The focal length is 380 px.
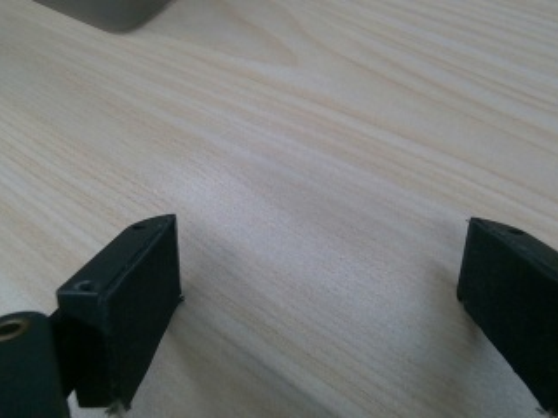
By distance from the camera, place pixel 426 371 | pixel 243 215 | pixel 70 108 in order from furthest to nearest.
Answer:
pixel 70 108
pixel 243 215
pixel 426 371

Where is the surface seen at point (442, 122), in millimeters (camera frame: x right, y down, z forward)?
(58, -31, 135)

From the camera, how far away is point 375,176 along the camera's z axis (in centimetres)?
12.3

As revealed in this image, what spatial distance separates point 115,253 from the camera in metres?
0.069

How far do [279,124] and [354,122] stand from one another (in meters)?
0.027

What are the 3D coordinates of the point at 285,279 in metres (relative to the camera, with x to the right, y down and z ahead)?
(0.002, 0.020, 0.106)

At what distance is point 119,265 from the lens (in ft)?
0.213

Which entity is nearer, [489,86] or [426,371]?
[426,371]

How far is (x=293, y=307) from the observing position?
0.337ft

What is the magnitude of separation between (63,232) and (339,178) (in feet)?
0.282

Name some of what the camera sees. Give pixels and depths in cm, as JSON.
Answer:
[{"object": "pale wooden desk", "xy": [332, 131], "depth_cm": 13.2}]

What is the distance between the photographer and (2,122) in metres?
0.134

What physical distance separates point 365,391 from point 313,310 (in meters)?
0.023

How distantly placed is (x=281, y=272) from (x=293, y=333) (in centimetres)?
1.7

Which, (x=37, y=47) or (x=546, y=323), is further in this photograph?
(x=37, y=47)

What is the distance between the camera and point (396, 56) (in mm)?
151

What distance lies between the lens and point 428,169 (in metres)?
0.125

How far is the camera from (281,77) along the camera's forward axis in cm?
14.5
